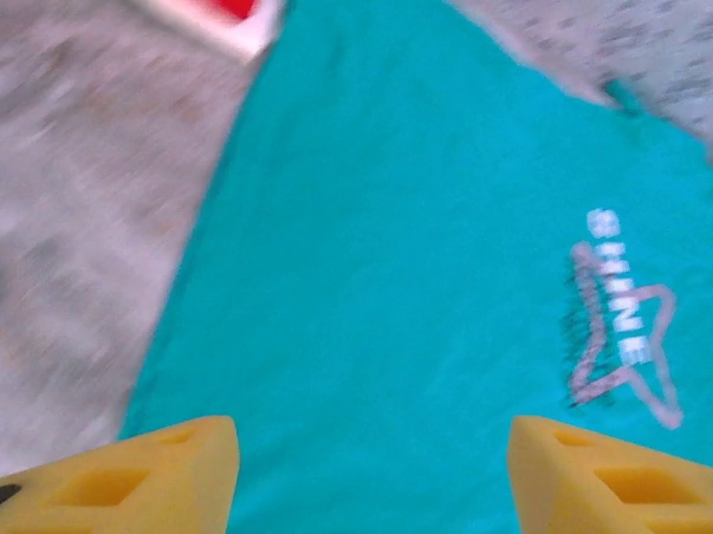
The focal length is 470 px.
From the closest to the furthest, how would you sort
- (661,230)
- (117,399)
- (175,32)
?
(117,399) → (175,32) → (661,230)

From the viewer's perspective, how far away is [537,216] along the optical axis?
380 millimetres

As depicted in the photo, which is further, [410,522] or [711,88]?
[711,88]

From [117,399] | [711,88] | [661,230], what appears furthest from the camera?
[711,88]

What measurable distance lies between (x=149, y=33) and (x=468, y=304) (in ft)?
0.85

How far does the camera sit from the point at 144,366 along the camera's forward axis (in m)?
0.22

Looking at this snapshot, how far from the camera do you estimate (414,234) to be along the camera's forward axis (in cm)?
31.5

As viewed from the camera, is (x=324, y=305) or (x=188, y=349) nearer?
(x=188, y=349)

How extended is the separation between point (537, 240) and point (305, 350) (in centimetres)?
22.0

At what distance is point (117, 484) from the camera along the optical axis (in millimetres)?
72

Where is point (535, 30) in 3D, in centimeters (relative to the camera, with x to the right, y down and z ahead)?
(18.3, -24.3, 46.7)

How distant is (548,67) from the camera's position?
1.497 feet

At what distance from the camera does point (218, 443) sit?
83 mm

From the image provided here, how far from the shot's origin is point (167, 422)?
0.22 m

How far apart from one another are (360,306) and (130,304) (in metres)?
0.12

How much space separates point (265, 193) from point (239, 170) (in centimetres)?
1.9

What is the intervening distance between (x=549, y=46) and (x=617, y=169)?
0.14 metres

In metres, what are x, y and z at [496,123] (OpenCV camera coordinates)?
(0.117, -0.121, 0.387)

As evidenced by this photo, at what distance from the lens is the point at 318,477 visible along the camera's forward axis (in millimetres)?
240

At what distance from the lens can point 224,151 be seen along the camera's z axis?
269 millimetres

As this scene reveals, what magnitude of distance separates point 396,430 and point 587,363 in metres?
0.19

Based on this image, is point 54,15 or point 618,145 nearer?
point 54,15

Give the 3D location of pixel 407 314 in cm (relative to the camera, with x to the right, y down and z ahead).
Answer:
(3.2, 3.0, 29.5)
